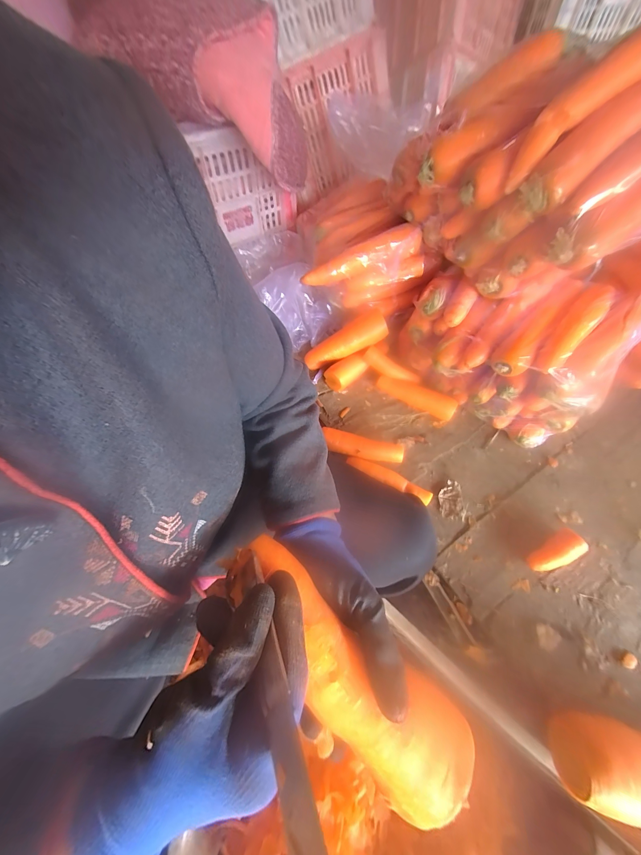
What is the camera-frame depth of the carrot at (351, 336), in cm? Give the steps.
Edge pixels: (304, 360), (385, 320)
True size parallel to the image plane ~ 19.4 cm
Size in the image = sqrt((385 - 304)**2 + (360 - 320)**2) = 90 px
Focal length ~ 270 px
Depth = focal length * true size / size in the image = 270 * 19.4 / 90 = 58.2 cm
